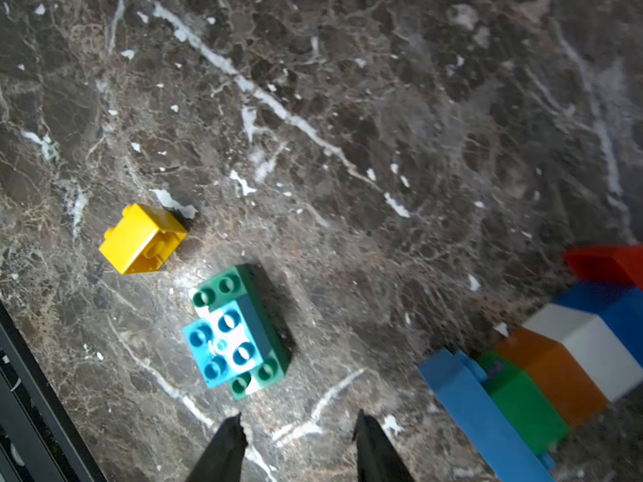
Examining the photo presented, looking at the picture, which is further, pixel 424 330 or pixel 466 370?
pixel 424 330

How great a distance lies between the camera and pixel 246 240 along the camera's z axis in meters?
0.183

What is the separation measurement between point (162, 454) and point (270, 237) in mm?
147

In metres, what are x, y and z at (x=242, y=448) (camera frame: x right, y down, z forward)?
(-0.025, 0.061, 0.092)

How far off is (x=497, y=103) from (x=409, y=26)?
0.063m

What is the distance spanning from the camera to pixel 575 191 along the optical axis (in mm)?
178

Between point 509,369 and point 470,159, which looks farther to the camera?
point 470,159

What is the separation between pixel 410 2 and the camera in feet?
0.598

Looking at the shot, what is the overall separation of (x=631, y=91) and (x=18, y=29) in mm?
365

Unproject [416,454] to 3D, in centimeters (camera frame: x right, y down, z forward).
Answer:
(5.4, 11.6, 17.7)

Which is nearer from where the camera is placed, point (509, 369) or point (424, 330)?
point (509, 369)

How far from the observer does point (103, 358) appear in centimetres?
18.4

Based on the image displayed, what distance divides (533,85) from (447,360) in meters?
0.146

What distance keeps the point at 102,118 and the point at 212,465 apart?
20.6cm

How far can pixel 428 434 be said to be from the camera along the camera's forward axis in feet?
0.582

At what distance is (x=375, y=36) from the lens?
0.599 ft

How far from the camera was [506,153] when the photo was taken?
0.179 m

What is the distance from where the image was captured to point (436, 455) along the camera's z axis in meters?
0.177

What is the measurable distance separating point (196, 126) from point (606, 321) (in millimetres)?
230

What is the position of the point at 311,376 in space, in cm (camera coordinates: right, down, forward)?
(-0.7, 7.6, 18.0)

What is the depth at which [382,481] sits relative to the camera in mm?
66
